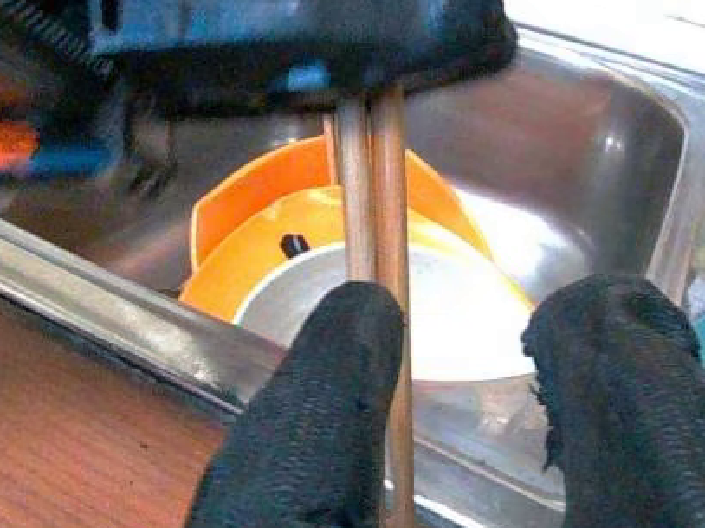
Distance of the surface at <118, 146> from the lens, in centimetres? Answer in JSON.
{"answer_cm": 13.4}
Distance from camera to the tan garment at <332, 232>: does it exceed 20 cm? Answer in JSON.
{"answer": null}
